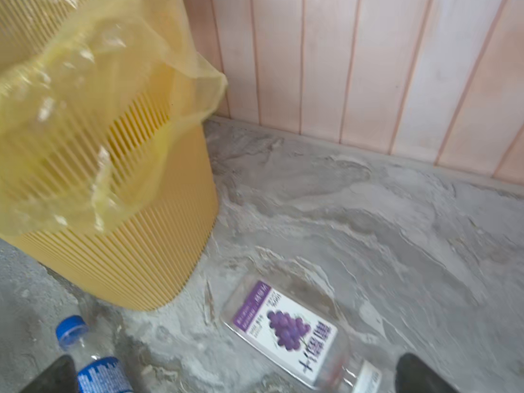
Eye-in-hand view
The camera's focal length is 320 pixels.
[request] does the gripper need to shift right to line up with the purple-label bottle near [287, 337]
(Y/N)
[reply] Y
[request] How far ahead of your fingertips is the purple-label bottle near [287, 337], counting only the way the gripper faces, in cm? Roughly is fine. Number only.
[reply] 16
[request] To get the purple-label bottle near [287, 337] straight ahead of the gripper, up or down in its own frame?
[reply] down
